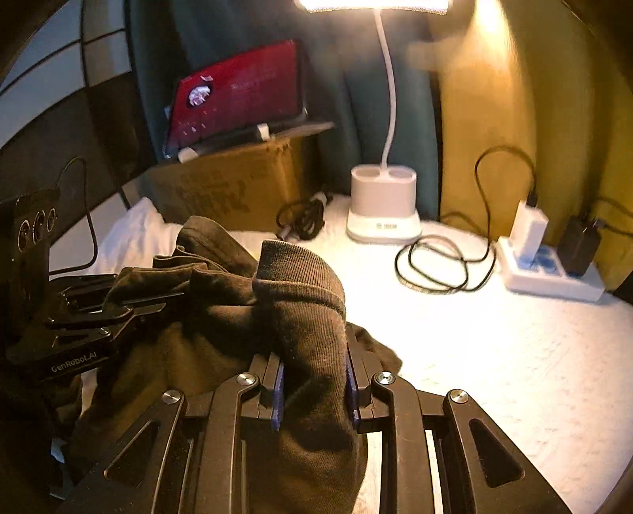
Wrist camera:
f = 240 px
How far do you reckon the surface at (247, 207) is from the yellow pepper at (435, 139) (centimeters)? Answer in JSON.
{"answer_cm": null}
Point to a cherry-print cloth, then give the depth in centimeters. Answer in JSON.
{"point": null, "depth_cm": null}
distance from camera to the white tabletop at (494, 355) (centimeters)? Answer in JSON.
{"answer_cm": 16.9}
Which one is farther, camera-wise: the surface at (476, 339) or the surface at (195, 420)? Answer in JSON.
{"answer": "surface at (476, 339)"}
